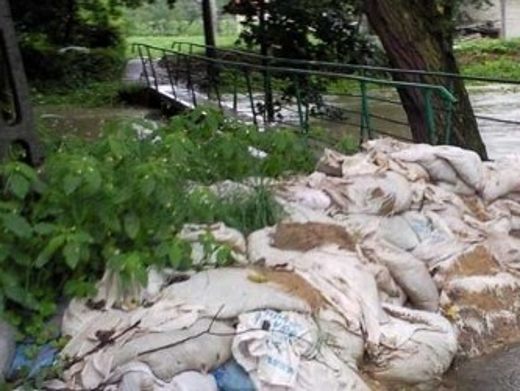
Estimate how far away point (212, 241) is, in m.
3.963
